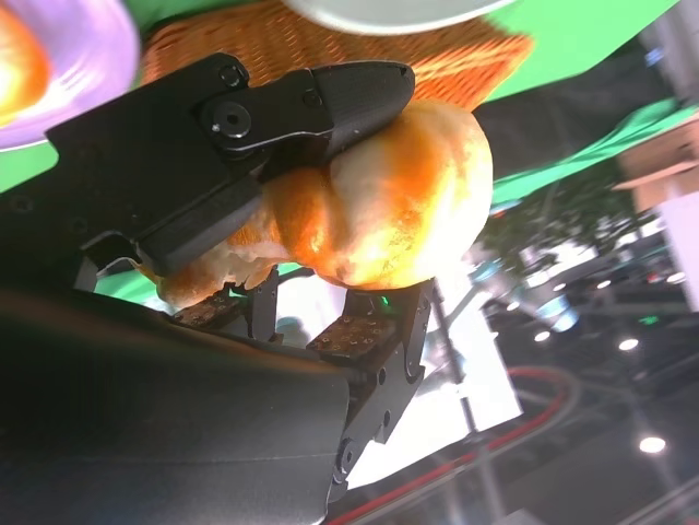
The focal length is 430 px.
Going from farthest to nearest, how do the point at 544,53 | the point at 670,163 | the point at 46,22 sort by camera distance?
the point at 670,163 > the point at 544,53 > the point at 46,22

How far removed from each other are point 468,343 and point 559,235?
2955mm

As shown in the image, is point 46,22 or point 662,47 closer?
point 46,22

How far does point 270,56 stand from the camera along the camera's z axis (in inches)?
10.02

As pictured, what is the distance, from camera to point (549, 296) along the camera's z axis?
1223 mm

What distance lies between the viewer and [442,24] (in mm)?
196

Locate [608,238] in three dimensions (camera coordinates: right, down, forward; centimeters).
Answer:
(268.6, -23.8, 446.1)

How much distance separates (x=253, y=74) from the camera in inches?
9.66

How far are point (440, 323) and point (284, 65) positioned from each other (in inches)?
28.50

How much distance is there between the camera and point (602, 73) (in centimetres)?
104.5

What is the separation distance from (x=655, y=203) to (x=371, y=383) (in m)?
2.737

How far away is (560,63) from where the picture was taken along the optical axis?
61.2 centimetres

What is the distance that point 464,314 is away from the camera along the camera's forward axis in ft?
5.585

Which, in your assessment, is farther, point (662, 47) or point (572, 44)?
point (662, 47)

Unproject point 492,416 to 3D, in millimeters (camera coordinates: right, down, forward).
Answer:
(649, 732, 2003)

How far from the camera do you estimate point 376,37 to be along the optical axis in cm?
27.6

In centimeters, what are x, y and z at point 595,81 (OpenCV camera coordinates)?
(59.6, -44.5, 104.1)

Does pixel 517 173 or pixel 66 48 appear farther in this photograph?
pixel 517 173

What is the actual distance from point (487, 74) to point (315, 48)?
16.5cm

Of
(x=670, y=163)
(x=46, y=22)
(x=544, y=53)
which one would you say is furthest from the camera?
(x=670, y=163)

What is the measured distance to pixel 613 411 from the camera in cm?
412.7

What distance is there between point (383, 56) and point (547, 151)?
0.889 metres

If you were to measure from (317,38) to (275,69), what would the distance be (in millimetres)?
40
